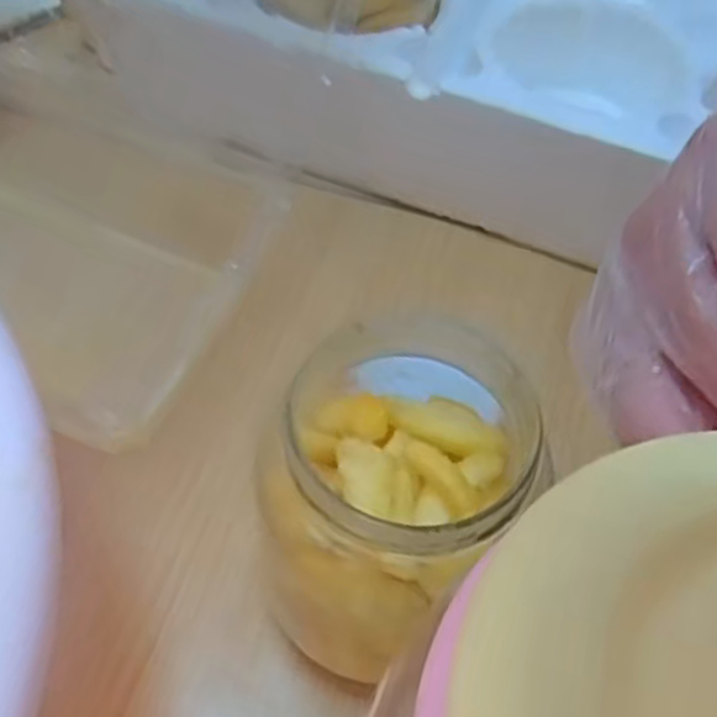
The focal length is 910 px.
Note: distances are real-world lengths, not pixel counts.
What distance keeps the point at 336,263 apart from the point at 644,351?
22.4 centimetres

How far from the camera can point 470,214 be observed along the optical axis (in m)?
0.428

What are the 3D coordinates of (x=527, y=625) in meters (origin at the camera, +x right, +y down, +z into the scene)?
(0.022, 0.034, 0.119)

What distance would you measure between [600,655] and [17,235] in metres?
0.363

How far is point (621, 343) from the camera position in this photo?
0.205m

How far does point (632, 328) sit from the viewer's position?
202 millimetres

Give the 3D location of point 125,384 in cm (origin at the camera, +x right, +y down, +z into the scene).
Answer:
(-10.4, 1.1, 39.9)

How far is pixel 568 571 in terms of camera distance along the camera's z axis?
0.122 metres

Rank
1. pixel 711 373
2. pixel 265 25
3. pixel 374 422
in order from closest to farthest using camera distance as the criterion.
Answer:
pixel 711 373 < pixel 374 422 < pixel 265 25

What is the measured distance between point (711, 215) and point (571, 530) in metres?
0.088

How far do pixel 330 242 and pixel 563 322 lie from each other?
0.110m

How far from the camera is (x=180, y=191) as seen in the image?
1.370 ft

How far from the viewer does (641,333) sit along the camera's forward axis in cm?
20.0

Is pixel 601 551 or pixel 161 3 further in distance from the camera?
pixel 161 3

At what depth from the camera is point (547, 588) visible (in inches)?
4.78

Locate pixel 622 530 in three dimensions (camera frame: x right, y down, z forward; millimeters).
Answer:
(36, 23, 127)

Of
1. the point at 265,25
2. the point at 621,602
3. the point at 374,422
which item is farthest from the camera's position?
the point at 265,25

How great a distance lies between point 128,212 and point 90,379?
0.265 ft

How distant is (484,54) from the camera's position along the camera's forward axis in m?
0.401

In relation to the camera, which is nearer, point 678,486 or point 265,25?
point 678,486

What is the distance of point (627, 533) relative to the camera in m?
0.126

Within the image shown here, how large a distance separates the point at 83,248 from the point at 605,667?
351 millimetres

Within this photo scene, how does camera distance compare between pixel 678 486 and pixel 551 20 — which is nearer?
pixel 678 486
